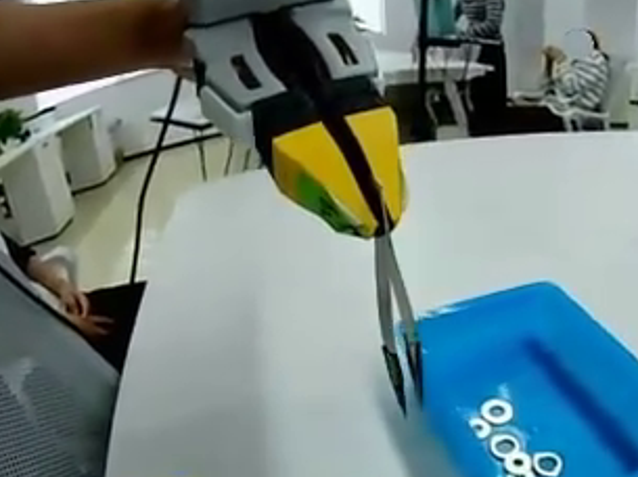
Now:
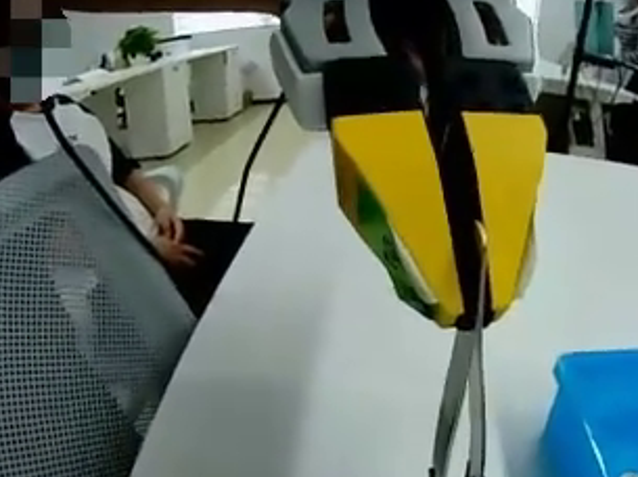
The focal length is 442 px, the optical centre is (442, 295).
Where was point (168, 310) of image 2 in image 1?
[97, 375]
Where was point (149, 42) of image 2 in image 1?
[17, 124]
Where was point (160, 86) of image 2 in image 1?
[34, 166]
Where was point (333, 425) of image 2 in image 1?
[245, 425]
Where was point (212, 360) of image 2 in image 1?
[140, 402]
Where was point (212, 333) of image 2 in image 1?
[135, 381]
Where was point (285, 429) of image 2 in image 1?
[209, 438]
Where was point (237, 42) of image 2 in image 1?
[99, 103]
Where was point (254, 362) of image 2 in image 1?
[173, 394]
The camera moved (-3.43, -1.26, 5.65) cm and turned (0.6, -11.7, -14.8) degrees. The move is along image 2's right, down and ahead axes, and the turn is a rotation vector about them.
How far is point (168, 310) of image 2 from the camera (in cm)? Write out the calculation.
Match in image 1: (97, 375)
Lens distortion: too large to triangulate
Depth by eye ≈ 27.5 cm
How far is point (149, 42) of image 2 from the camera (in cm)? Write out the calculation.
Match in image 1: (17, 124)
Lens distortion: too large to triangulate
Depth by eye ≈ 247.6 cm
